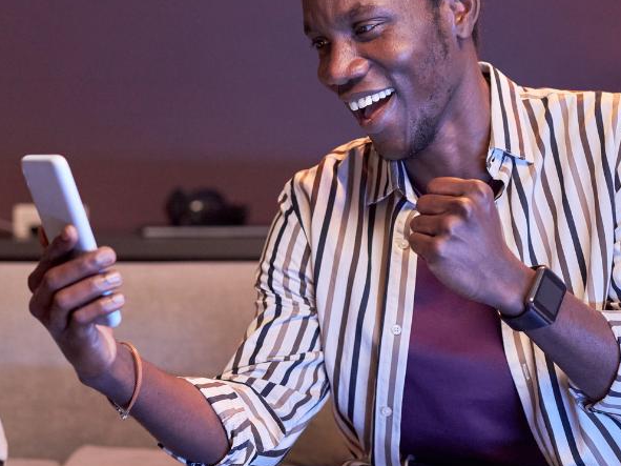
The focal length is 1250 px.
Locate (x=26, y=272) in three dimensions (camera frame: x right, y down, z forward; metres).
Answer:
(-0.58, 0.08, 2.53)

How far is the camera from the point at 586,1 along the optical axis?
3549mm

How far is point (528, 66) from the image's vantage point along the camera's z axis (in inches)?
139

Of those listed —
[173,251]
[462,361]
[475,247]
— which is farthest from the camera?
[173,251]

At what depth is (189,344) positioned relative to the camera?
2475 mm

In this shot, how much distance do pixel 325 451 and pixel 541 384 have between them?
812 millimetres

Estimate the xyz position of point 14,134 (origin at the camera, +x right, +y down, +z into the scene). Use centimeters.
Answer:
(-84, -28, 352)

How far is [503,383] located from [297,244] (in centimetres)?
37

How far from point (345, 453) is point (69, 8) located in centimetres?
175

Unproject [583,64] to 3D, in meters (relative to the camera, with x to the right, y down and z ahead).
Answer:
(0.76, -0.47, 3.55)

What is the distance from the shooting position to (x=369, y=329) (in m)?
1.72

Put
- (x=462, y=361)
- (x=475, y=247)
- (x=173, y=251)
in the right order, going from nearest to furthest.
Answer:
(x=475, y=247) → (x=462, y=361) → (x=173, y=251)

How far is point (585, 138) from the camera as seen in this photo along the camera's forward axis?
1.71m

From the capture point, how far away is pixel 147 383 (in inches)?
58.5

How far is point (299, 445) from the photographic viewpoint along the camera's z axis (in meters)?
2.35

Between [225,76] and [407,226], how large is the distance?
1860 mm

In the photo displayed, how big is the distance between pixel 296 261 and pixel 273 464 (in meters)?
0.31

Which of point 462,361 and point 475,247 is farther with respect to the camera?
point 462,361

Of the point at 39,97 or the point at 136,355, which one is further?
the point at 39,97

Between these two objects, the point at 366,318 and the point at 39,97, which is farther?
the point at 39,97

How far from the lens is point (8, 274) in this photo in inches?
99.5

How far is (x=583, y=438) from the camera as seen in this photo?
1558 millimetres

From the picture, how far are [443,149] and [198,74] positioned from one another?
187cm
